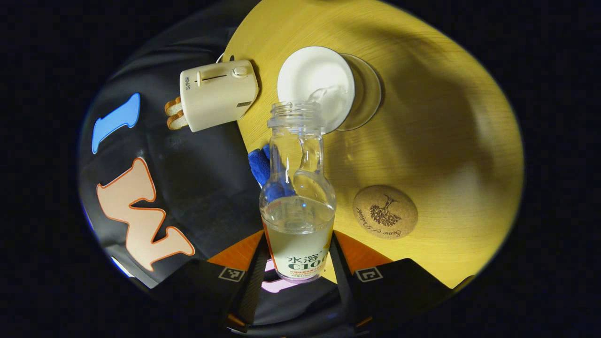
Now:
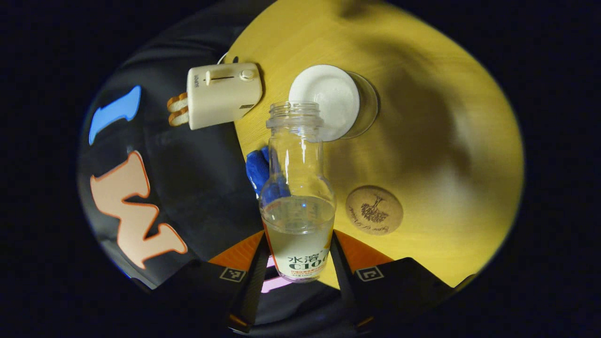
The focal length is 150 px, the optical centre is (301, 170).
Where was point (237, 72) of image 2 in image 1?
[230, 70]
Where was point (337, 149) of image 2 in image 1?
[338, 143]
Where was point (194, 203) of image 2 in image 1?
[200, 205]
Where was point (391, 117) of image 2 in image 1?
[397, 102]
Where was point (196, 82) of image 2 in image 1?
[187, 84]
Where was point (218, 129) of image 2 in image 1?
[222, 130]
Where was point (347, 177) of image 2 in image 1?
[351, 175]
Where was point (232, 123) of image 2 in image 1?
[234, 122]
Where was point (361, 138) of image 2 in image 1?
[365, 129]
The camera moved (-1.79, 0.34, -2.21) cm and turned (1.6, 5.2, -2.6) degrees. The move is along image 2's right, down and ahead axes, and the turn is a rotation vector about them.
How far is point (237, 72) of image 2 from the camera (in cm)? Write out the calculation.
Same point in image 1: (230, 70)
Lens distortion: too large to triangulate
Depth ≈ 22.1 cm
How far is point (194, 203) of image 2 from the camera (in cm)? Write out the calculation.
Same point in image 1: (200, 205)
Lens distortion: too large to triangulate
Depth ≈ 35.5 cm
